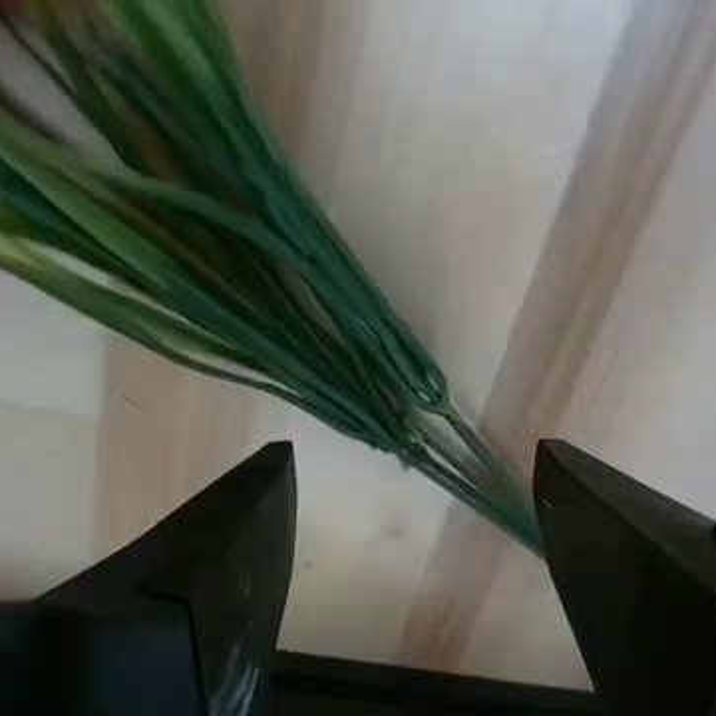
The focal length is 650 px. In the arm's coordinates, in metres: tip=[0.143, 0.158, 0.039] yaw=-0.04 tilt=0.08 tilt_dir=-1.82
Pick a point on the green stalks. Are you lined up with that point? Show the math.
Green stalks: pixel (309, 339)
Where the gripper would land: (409, 368)
Error right in the image ≈ -0.022 m
Error up in the image ≈ 0.008 m
Image right, in the arm's axes = (cos(yaw), sin(yaw)) = (cos(-0.04), sin(-0.04)) = (0.999, -0.040)
Image up, in the arm's axes = (-sin(yaw), cos(yaw)) = (0.040, 0.999)
Move = error right × image right + error up × image up = -0.022 × (0.999, -0.040) + 0.008 × (0.040, 0.999) = (-0.022, 0.009) m
Target = tip + move = (0.143, 0.158) + (-0.022, 0.009) = (0.121, 0.167) m
Length of the move = √((-0.022)² + 0.009²) = 0.024 m
Lined up (within 0.02 m)? 0.024 ≥ 0.02, so no
